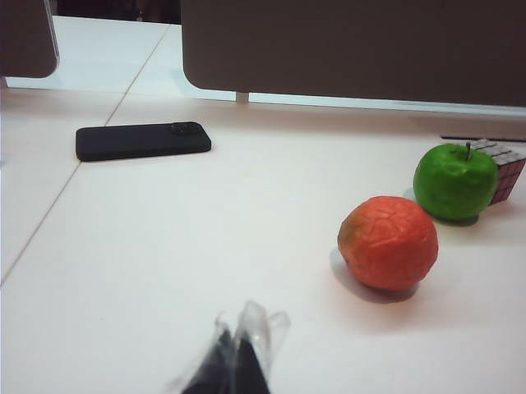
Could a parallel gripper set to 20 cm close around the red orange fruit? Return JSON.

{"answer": true}

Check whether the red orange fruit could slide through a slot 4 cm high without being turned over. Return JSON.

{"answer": false}

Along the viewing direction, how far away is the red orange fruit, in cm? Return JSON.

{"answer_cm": 26.9}

